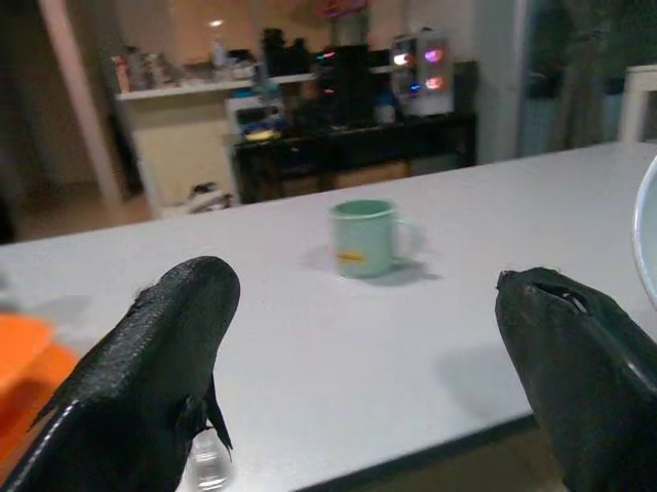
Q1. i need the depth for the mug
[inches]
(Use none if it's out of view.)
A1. The camera sees the mug at a depth of 20.5 in.

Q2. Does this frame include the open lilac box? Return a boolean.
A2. False

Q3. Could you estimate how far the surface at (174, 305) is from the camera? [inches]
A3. The surface at (174, 305) has a depth from the camera of 2.9 in.

